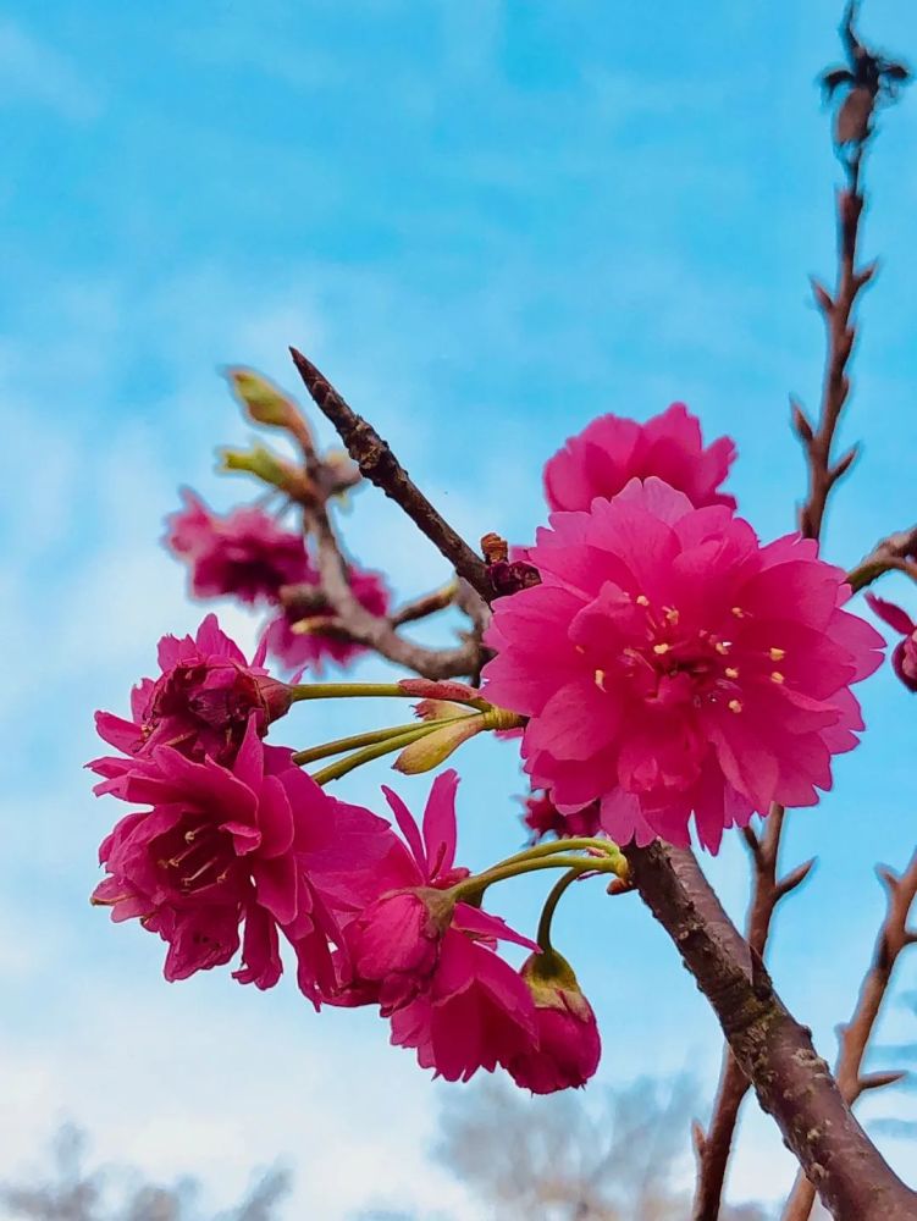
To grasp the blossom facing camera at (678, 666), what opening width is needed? The true width of the blossom facing camera at (678, 666) is 3.8 centimetres.
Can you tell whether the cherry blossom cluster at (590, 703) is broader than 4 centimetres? Yes.
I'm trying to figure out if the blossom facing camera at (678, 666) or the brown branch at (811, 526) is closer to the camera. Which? Between the blossom facing camera at (678, 666) and the brown branch at (811, 526), the one closer to the camera is the blossom facing camera.
